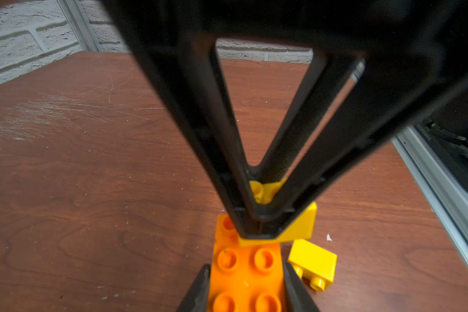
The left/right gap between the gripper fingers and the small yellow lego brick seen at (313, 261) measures 0.046 m to the right.
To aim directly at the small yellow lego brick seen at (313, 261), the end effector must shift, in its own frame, down.
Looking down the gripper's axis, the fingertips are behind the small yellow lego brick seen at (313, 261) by 0.026 m.
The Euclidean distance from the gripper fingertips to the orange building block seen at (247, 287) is 0.011 m.
